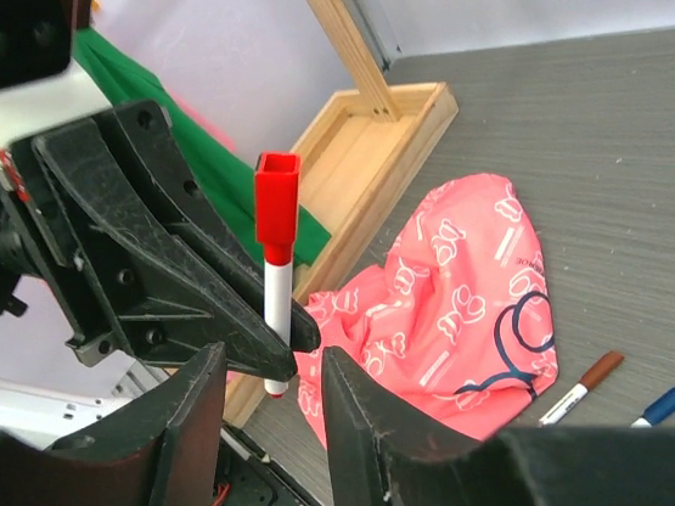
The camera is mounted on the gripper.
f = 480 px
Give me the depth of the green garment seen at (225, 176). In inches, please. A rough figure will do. 25 in.
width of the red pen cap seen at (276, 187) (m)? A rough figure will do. 0.01 m.
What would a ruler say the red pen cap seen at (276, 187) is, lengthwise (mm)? 34 mm.
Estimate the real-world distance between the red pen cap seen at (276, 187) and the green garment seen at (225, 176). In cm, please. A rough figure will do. 53 cm.
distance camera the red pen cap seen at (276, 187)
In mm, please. 129 mm.
